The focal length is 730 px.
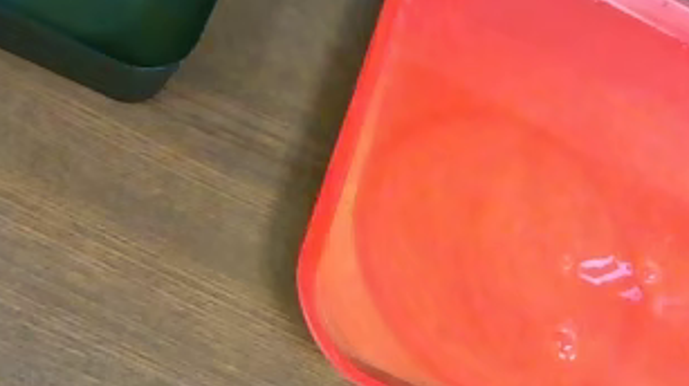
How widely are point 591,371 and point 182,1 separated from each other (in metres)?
0.27

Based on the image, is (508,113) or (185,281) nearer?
(185,281)

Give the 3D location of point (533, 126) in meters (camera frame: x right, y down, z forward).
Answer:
(0.100, -0.035, 0.410)

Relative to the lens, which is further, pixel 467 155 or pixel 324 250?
pixel 467 155

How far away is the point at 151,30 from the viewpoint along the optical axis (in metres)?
0.34

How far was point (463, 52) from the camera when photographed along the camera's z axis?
1.346 feet

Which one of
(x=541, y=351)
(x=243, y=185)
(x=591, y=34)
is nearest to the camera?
(x=243, y=185)

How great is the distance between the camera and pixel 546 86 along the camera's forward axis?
42.5cm

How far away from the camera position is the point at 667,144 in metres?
0.44

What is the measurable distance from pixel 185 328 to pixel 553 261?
19.1cm

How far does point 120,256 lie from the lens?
0.29 meters

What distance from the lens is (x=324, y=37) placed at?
0.38 metres

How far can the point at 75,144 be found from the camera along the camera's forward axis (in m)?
0.30

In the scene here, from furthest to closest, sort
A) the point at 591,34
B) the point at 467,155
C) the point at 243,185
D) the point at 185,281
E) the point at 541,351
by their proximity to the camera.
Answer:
the point at 591,34 → the point at 467,155 → the point at 541,351 → the point at 243,185 → the point at 185,281

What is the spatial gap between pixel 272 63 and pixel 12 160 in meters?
0.13

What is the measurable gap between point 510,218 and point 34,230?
22.9 cm

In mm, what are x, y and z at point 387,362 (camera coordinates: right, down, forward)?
(18, 74, 323)

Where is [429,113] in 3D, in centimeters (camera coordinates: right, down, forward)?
(4.2, -4.1, 38.5)

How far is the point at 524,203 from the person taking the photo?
0.39 metres

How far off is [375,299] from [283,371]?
0.182ft

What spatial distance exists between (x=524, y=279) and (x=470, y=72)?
116mm

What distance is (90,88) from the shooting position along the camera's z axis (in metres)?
0.32

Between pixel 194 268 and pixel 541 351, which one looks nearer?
pixel 194 268
